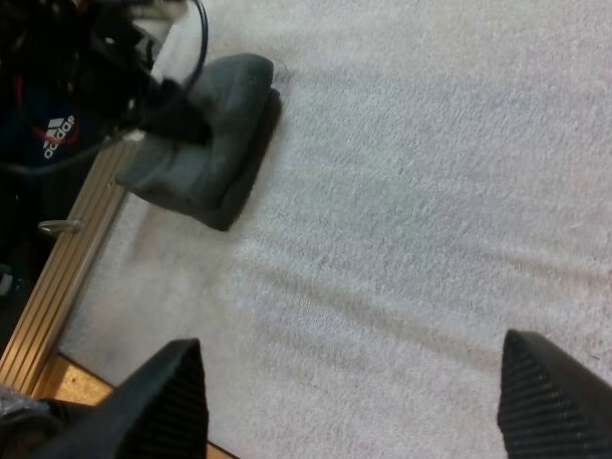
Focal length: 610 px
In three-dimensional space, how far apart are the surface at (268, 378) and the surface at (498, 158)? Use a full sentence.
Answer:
The straight-line distance between the surface at (268, 378) and the surface at (498, 158) is 24.0 cm.
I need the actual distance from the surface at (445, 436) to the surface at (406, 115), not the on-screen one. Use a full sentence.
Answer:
The 3D distance between the surface at (445, 436) and the surface at (406, 115) comes to 25.2 cm.
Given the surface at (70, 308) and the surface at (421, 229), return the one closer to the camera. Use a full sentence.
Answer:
Of the surface at (70, 308) and the surface at (421, 229), the camera is closer to the surface at (421, 229).
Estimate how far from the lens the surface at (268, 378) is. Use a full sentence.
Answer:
From where the picture was taken, the surface at (268, 378) is about 47.9 cm away.
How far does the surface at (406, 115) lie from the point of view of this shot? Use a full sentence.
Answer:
The depth of the surface at (406, 115) is 49.8 cm.
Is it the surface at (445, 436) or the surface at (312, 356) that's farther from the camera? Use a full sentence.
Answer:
Given the surface at (445, 436) and the surface at (312, 356), the farther one from the lens is the surface at (312, 356).
